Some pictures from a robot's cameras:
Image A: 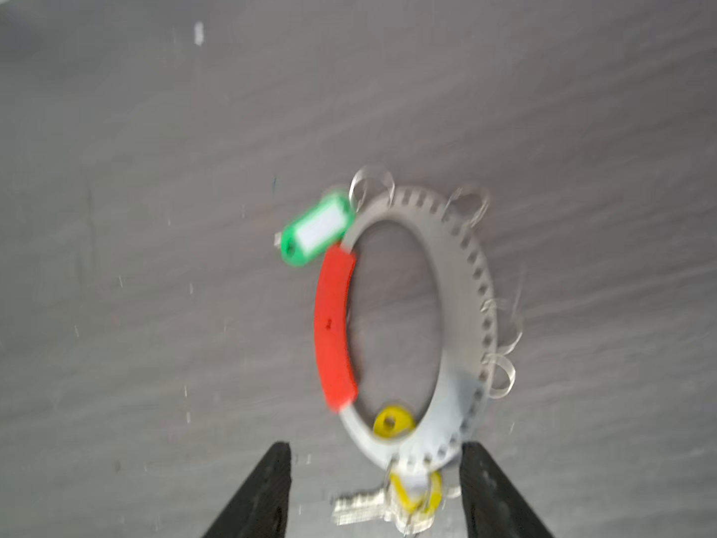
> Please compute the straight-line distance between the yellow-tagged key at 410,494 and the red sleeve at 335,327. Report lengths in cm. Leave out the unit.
8.7
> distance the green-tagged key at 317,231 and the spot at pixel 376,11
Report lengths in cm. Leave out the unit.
13.5
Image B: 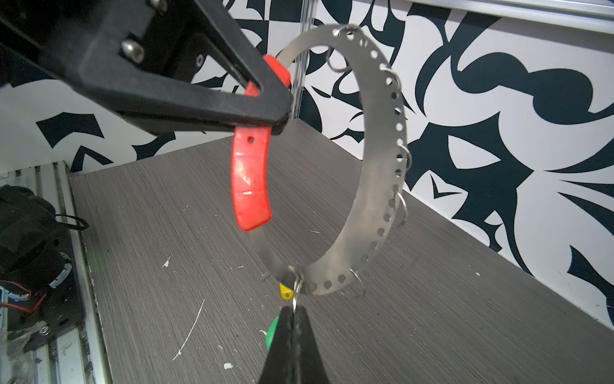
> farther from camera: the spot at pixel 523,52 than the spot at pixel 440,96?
no
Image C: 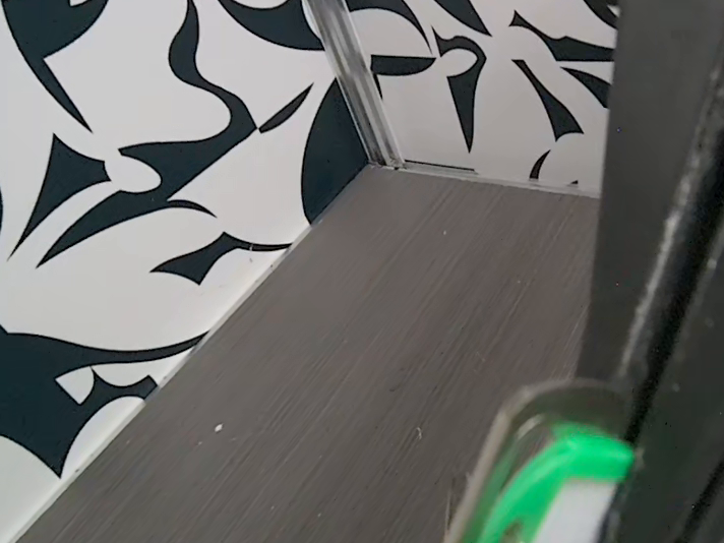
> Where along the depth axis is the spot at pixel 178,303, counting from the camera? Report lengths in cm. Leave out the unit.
84.1
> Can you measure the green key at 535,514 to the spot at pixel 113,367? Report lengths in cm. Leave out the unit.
77.6
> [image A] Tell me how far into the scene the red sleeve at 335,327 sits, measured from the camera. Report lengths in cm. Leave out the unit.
18.2
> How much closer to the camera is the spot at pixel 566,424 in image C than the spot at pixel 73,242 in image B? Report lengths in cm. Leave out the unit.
30.6
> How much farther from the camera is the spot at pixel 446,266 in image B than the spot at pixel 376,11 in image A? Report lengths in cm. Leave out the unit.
25.9
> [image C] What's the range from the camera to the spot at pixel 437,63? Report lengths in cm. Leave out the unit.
86.5
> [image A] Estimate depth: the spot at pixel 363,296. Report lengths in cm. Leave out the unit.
18.9
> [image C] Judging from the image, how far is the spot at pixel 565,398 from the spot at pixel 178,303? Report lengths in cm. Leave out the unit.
79.9
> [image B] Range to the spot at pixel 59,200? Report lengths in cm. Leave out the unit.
43.6
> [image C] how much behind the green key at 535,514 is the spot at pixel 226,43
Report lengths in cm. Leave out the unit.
76.4
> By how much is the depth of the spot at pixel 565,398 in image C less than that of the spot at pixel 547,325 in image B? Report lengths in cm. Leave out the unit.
33.3
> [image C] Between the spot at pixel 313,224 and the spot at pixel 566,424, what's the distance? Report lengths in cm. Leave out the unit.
89.7
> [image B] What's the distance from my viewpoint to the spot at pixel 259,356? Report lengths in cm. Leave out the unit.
30.4
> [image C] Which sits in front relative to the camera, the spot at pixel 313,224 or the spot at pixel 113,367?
spot at pixel 113,367
